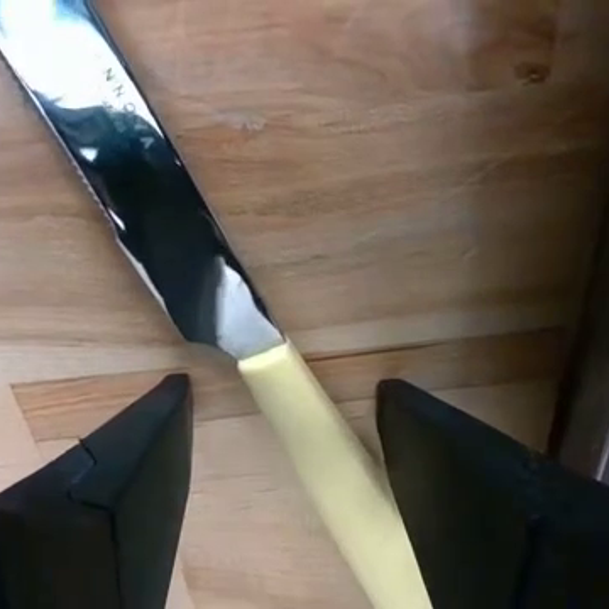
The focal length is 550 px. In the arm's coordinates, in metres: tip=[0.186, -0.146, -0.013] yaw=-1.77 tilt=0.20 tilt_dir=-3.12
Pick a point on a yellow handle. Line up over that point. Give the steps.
Yellow handle: pixel (334, 464)
Where the gripper would land: (296, 404)
Gap right in the picture ≈ 0.007 m
Gap up in the picture ≈ -0.009 m
Picture right, in the arm's axes = (cos(yaw), sin(yaw)) = (cos(-1.77), sin(-1.77)) = (-0.198, -0.980)
Picture up, in the arm's axes = (-sin(yaw), cos(yaw)) = (0.980, -0.198)
Move = gap right * picture right + gap up * picture up = 0.007 * (-0.198, -0.980) + (-0.009) * (0.980, -0.198) = (-0.010, -0.005) m
Target = tip + move = (0.186, -0.146) + (-0.010, -0.005) = (0.176, -0.151) m
Length of the move = sqrt((-0.010)^2 + (-0.005)^2) = 0.011 m
Lined up already (within 0.02 m)? 0.011 < 0.02, so yes
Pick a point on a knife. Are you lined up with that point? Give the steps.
Knife: pixel (56, 44)
Where the gripper would land: (296, 404)
Gap right in the picture ≈ -0.035 m
Gap up in the picture ≈ 0.066 m
Picture right, in the arm's axes = (cos(yaw), sin(yaw)) = (cos(-1.77), sin(-1.77)) = (-0.198, -0.980)
Picture up, in the arm's axes = (-sin(yaw), cos(yaw)) = (0.980, -0.198)
Move = gap right * picture right + gap up * picture up = -0.035 * (-0.198, -0.980) + 0.066 * (0.980, -0.198) = (0.072, 0.021) m
Target = tip + move = (0.186, -0.146) + (0.072, 0.021) = (0.258, -0.125) m
Length of the move = sqrt(0.072^2 + 0.021^2) = 0.075 m
Lined up (within 0.02 m)? 0.075 >= 0.02, so no
